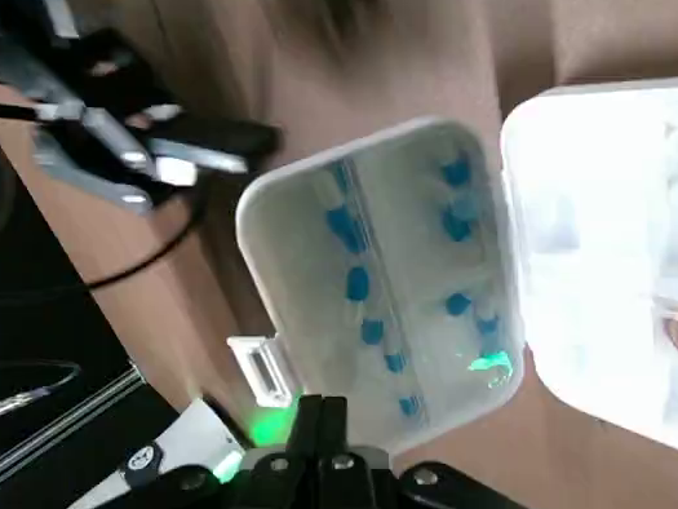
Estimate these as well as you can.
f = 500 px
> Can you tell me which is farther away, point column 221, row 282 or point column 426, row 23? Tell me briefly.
Point column 221, row 282 is more distant.
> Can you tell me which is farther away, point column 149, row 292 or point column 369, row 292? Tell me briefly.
Point column 149, row 292 is more distant.
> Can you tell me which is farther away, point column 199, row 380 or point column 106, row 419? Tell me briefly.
Point column 106, row 419 is more distant.
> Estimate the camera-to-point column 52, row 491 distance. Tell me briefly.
It's about 112.8 cm away.
